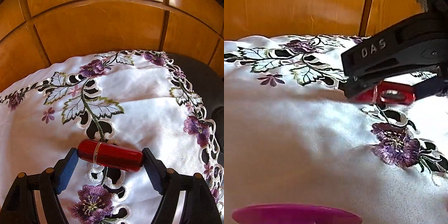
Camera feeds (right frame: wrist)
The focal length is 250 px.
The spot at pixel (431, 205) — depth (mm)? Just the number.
160
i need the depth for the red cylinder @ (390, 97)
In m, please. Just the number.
0.258
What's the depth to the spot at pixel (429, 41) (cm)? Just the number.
13.6
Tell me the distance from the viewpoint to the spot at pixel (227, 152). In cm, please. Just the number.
16.2
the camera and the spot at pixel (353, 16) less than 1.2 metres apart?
Yes
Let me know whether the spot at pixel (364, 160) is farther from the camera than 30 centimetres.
No
